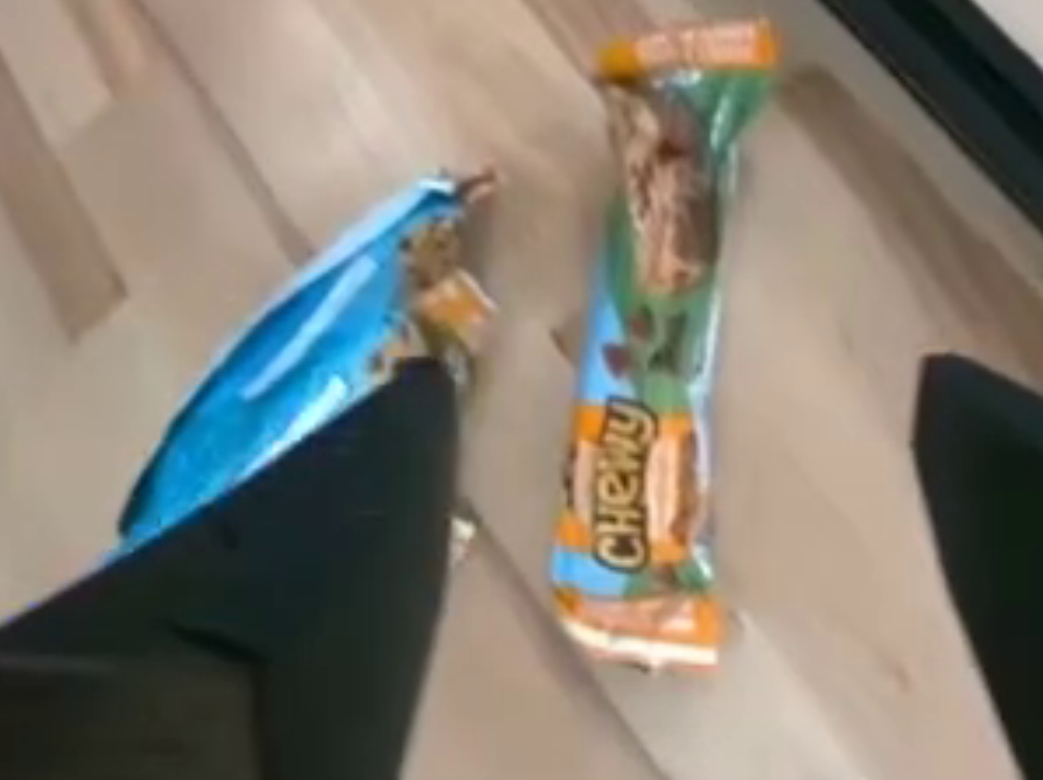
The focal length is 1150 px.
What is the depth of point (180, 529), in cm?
7.1
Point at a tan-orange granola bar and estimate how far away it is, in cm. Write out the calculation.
Location: (663, 334)
Edges: (631, 661), (690, 24)
Size in the image = sqrt((690 - 631)^2 + (661 - 24)^2) = 640 px
Actual size: about 13.4 cm
Depth = focal length * actual size / size in the image = 1150 * 13.4 / 640 = 24.1 cm
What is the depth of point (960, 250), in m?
0.238
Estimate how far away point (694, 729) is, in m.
0.236
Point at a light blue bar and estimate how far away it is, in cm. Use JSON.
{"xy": [302, 362], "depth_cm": 25.1}
